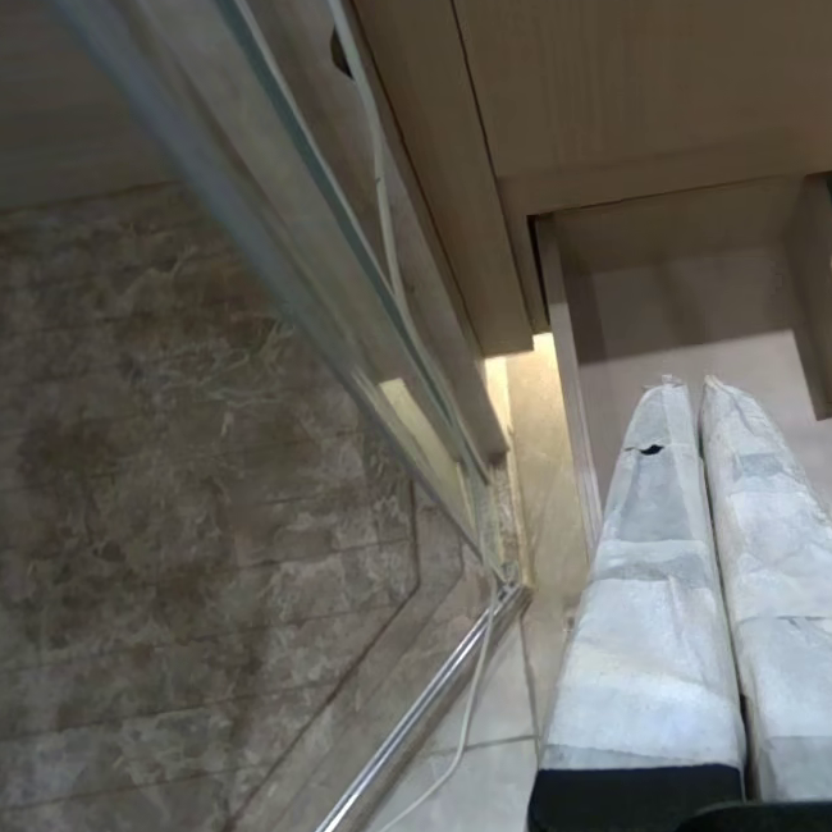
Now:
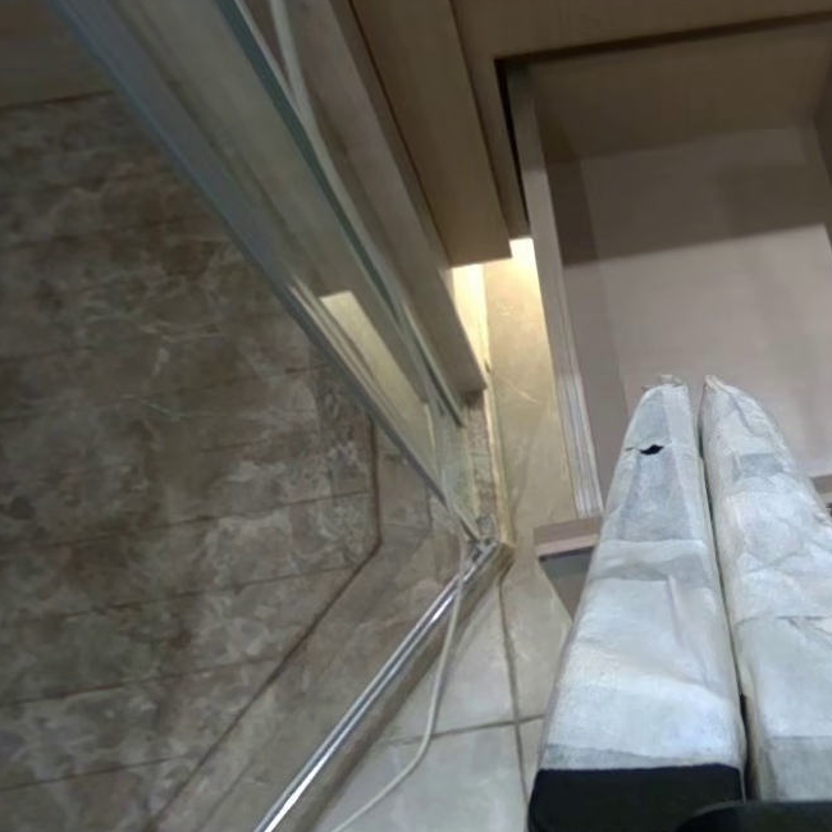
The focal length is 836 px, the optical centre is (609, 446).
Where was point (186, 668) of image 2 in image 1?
[257, 691]
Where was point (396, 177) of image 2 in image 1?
[450, 309]
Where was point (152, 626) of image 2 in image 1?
[228, 655]
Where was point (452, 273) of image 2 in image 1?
[483, 363]
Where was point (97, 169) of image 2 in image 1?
[168, 252]
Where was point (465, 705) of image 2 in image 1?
[492, 722]
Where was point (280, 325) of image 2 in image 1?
[331, 393]
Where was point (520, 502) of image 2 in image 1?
[538, 548]
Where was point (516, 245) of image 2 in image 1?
[537, 338]
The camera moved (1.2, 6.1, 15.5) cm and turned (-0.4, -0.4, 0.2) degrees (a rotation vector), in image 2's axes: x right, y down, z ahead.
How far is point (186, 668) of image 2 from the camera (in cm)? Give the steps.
In image 1: (257, 691)
Lens distortion: small
Without the rotation = (257, 691) rotated by (0.4, 0.4, -0.2) degrees = (265, 685)
Parallax in x = 265 - 186 = 79 px
Pixels from centre = 265 - 609 = -344 px
Depth = (focal length · move right - pixels from centre · move ahead) / parallax = (836 · 1.2 - (-344) · 15.5) / 79 = (1003.2 - (-5332)) / 79 = 6335.2 / 79 = 80.2 cm
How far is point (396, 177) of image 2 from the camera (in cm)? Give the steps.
In image 1: (450, 309)
Lens distortion: small
Without the rotation = (450, 309) rotated by (0.4, 0.4, -0.2) degrees = (455, 304)
Parallax in y = 304 - 177 = 127 px
Pixels from centre = 304 - 446 = -142 px
Depth = (focal length · move down - pixels from centre · move ahead) / parallax = (836 · 6.1 - (-142) · 15.5) / 127 = (5099.6 - (-2201)) / 127 = 7300.6 / 127 = 57.5 cm
